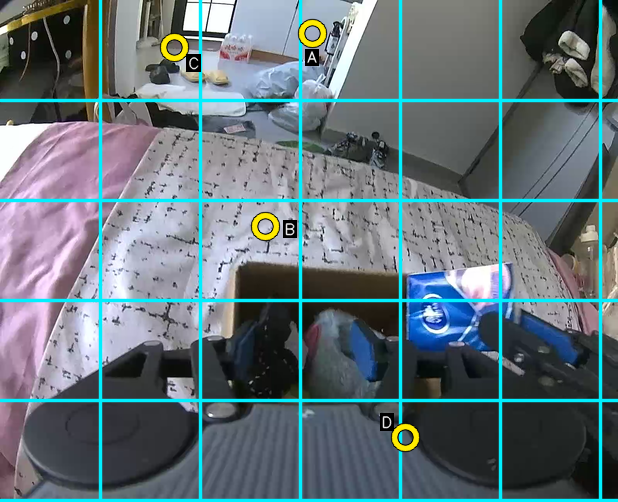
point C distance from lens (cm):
192.0
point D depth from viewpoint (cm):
5.0
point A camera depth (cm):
184.7
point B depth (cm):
35.1
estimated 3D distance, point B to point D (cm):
31.8
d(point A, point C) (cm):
127.9
